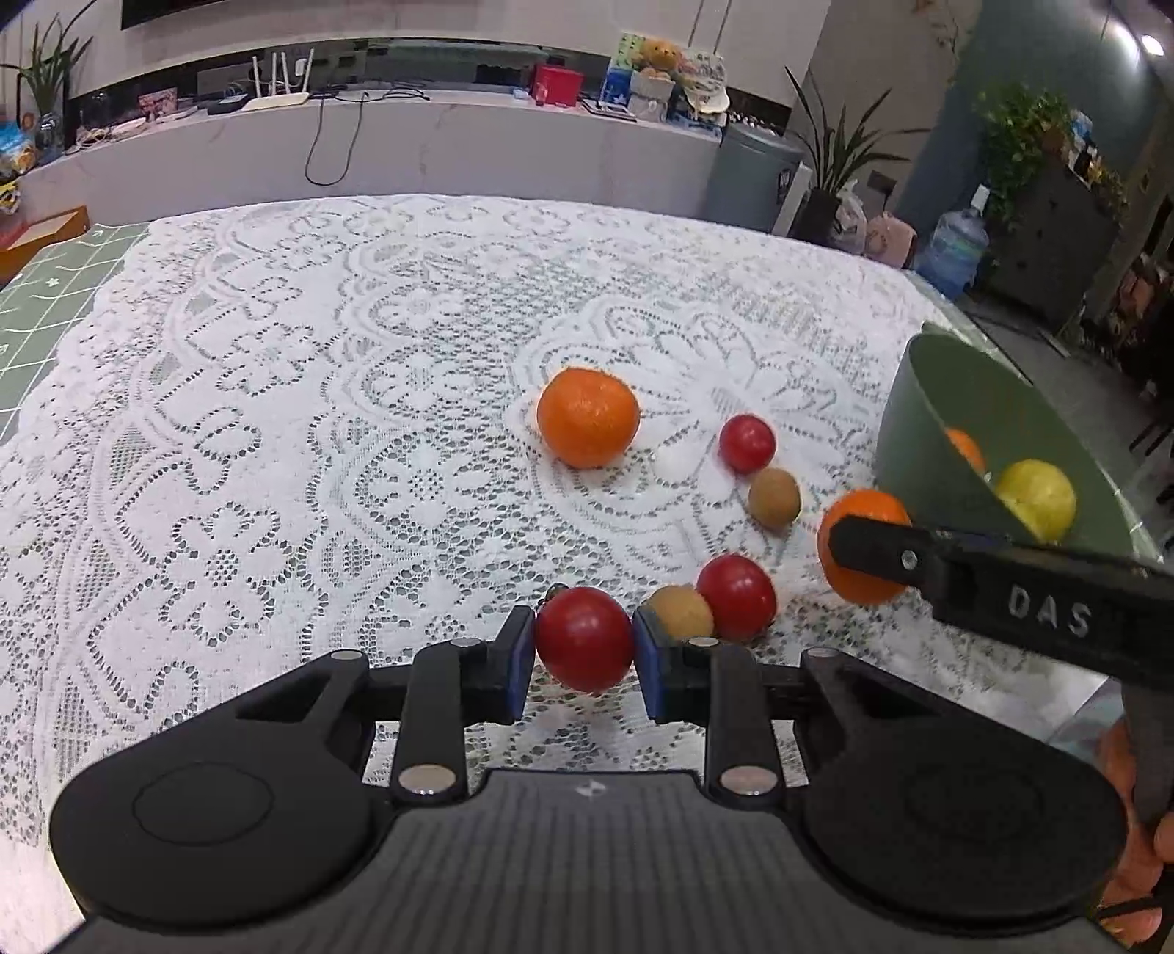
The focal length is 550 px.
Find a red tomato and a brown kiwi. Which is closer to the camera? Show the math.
Red tomato: pixel (585, 639), depth ≈ 13.4 cm
Brown kiwi: pixel (680, 610), depth ≈ 19.5 cm
Comparison: 13.4 < 19.5
Closer to the camera: red tomato
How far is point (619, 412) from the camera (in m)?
0.24
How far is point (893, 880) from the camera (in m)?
0.04
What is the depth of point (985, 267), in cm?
203.0
